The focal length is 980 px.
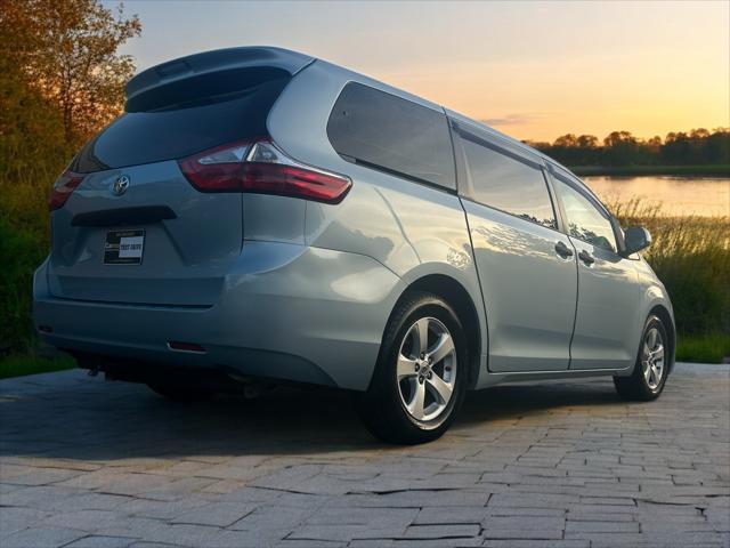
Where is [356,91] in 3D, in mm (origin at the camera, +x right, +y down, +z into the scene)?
(-45, -960, 5160)

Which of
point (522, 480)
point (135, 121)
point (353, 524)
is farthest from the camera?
point (135, 121)

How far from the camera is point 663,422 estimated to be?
6.64 metres

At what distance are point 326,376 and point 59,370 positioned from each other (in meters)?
4.18

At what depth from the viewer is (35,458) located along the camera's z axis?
15.6 feet

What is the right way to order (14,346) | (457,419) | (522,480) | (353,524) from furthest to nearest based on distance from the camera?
(14,346) → (457,419) → (522,480) → (353,524)

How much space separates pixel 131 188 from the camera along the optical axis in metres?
4.85

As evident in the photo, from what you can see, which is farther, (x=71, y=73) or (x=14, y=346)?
(x=71, y=73)

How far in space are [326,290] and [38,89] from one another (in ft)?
123

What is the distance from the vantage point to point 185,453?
4.88 metres

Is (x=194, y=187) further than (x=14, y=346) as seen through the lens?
No

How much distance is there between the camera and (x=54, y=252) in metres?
5.42

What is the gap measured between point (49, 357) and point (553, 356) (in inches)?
215

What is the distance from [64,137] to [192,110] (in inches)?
1454

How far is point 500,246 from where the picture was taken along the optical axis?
578cm

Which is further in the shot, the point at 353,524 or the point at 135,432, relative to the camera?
the point at 135,432

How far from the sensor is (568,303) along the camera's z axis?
6.51 meters

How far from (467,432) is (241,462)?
5.50 feet

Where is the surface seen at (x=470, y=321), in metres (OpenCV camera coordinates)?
(0.60, 0.27, 5.58)

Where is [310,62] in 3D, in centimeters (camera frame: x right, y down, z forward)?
(-28, -109, 504)

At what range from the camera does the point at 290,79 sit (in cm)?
487

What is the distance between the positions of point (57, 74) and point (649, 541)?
4276cm

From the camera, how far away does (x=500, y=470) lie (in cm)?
467
